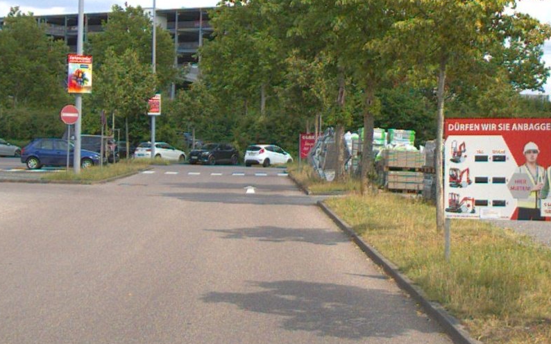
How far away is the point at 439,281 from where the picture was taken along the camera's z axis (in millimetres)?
10847

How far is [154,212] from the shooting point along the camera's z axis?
79.2 feet

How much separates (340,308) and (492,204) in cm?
230

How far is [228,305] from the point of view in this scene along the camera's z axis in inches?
409

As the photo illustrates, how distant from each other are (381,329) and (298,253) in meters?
6.32

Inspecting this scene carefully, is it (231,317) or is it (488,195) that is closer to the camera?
(231,317)

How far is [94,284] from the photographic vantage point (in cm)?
1192

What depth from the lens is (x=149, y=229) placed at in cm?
1944

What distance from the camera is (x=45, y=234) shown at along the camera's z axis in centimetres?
1802

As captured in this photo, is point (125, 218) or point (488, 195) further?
point (125, 218)

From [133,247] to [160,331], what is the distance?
23.3ft

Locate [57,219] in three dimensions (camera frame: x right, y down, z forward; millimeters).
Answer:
(-4132, 863, 21301)

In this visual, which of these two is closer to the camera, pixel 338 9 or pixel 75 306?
pixel 75 306

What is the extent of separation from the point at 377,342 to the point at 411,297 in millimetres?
2490

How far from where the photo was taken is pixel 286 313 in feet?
32.7

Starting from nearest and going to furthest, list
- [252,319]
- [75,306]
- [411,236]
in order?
[252,319] → [75,306] → [411,236]

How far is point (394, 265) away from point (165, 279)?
9.01 ft

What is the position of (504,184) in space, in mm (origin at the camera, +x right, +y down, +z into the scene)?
(2385, 122, 11671)

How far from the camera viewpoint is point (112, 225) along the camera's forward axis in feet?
65.5

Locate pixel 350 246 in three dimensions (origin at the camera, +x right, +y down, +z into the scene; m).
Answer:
(1.11, 1.05, 16.69)

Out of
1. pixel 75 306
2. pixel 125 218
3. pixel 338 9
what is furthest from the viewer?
pixel 338 9

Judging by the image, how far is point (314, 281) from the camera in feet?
40.5

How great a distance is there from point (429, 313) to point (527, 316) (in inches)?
44.8
